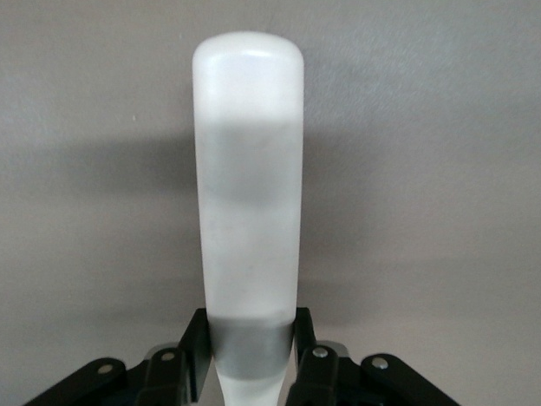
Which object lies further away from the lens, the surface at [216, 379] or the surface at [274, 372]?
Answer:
surface at [216, 379]
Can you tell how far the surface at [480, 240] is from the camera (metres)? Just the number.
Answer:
0.175
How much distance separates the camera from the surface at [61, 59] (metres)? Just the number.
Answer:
0.165
